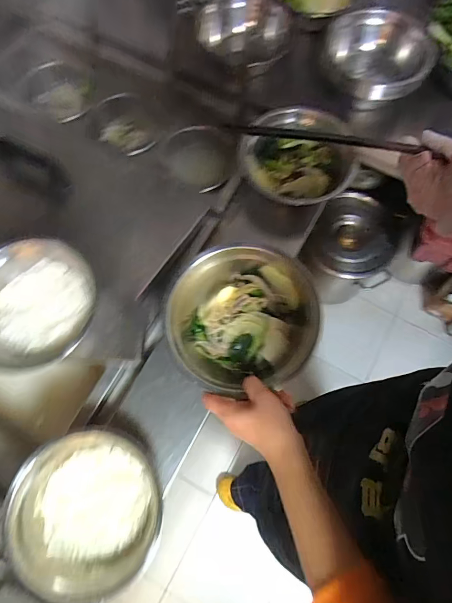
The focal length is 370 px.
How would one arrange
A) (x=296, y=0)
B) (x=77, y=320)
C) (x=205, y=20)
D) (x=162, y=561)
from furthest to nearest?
(x=162, y=561), (x=296, y=0), (x=205, y=20), (x=77, y=320)

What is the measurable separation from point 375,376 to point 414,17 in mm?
1020

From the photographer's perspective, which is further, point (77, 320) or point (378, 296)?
point (378, 296)

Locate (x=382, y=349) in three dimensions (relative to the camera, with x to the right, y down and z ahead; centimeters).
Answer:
(58.0, 17.9, 134.2)

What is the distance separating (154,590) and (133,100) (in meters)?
1.348

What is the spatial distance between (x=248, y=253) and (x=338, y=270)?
733mm

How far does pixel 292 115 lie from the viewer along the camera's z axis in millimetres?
649

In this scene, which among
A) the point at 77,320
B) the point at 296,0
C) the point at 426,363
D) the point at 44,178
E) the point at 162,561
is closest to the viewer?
the point at 77,320

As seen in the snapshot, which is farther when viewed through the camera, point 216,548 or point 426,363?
point 426,363

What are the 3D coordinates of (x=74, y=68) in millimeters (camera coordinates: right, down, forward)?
(-312, -480, 793)

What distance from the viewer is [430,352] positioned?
1.302 meters

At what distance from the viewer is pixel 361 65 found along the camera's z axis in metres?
0.717

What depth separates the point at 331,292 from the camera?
4.074 feet

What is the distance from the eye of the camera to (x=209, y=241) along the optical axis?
675 millimetres

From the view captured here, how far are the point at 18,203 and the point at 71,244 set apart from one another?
13.3 cm

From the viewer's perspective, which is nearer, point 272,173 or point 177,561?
point 272,173

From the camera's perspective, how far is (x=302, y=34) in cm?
74.8

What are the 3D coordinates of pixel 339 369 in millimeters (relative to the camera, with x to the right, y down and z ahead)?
(414, 251, 1322)

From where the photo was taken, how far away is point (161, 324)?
60.2 cm

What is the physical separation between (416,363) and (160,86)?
1174mm

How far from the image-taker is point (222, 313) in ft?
1.555

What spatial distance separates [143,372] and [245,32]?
27.31 inches

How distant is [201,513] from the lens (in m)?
1.192
